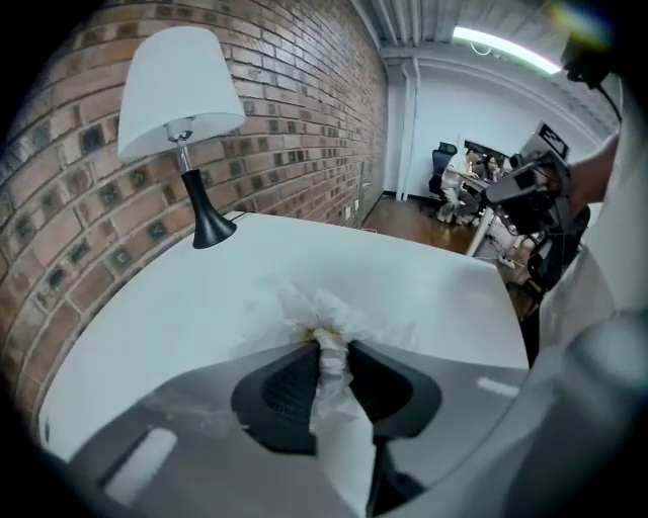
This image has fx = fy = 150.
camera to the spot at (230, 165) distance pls 0.34 metres
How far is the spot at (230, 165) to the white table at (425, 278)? 0.51 metres
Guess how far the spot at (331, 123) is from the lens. 0.69 metres
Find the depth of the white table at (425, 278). 0.16 metres
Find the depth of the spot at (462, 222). 1.90 metres
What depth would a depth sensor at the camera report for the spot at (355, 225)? 1.56 metres
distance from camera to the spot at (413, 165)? 2.22 metres
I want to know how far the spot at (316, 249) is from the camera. 0.22 metres
